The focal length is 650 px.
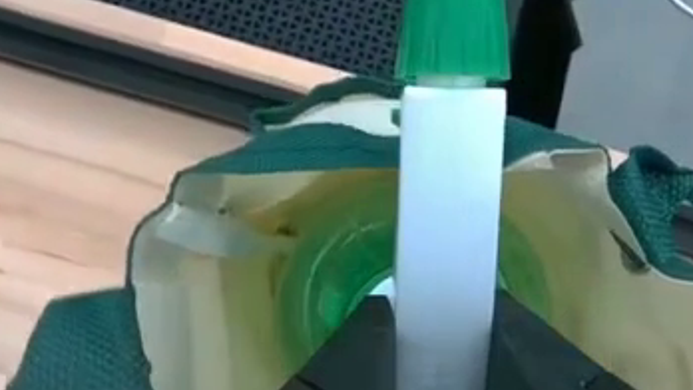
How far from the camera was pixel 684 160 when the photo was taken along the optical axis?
1186 mm

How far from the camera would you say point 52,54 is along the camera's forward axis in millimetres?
293

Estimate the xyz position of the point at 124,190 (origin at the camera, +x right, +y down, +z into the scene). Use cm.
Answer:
(-10.0, -0.2, 29.6)

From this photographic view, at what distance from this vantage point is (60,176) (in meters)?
0.296

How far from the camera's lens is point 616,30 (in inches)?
48.55

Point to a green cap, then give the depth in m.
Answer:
(451, 32), 0.088 m

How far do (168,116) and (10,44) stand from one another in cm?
7.4

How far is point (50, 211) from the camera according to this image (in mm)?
293

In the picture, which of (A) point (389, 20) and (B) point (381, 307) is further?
(A) point (389, 20)

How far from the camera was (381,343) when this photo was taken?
0.082 metres

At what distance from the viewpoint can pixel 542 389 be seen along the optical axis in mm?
69

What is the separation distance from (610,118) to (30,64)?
1.106 m

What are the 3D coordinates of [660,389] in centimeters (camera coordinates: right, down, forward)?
(7.8, 4.8, 15.6)

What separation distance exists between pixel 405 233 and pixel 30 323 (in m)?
0.246

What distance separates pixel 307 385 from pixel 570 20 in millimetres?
535

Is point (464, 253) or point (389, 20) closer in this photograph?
point (464, 253)

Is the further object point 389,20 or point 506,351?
point 389,20

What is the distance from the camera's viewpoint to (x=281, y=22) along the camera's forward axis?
1.598 ft

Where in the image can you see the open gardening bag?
[233,277]
